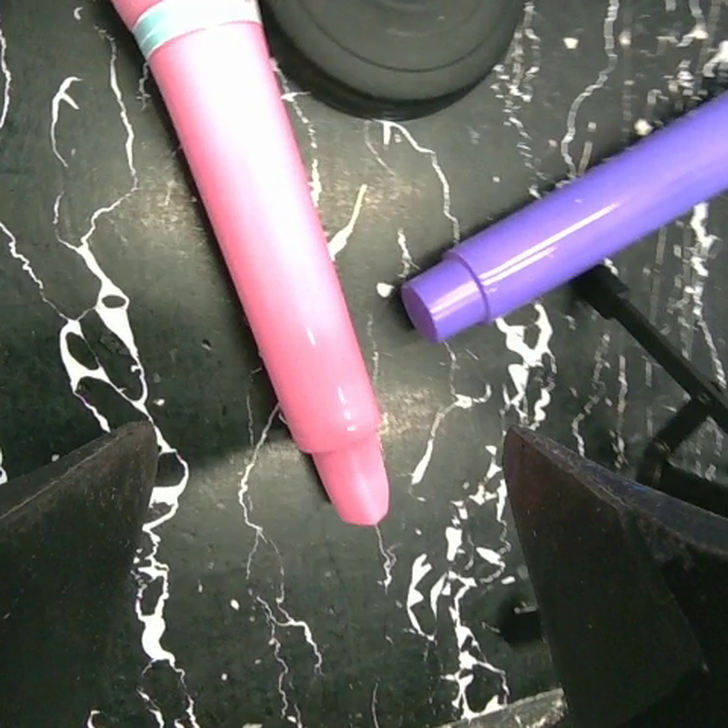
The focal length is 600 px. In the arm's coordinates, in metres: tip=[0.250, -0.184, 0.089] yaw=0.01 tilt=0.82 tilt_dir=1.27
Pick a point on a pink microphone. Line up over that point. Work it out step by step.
Pink microphone: pixel (203, 46)
Spot straight below the gripper: (281, 408)
Offset right in the image ≈ -0.025 m
Offset up in the image ≈ 0.106 m
Image right, in the arm's axes = (cos(yaw), sin(yaw)) = (cos(0.01), sin(0.01)) = (1.000, 0.010)
Image up, in the arm's axes = (-sin(yaw), cos(yaw)) = (-0.010, 1.000)
Move = offset right · image right + offset up · image up = -0.025 · (1.000, 0.010) + 0.106 · (-0.010, 1.000) = (-0.026, 0.106) m
Target = tip + move = (0.250, -0.184) + (-0.026, 0.106) = (0.224, -0.078) m
Length of the move = √((-0.026)² + 0.106²) = 0.109 m
Lined up to begin with (within 0.02 m)? 0.109 ≥ 0.02, so no
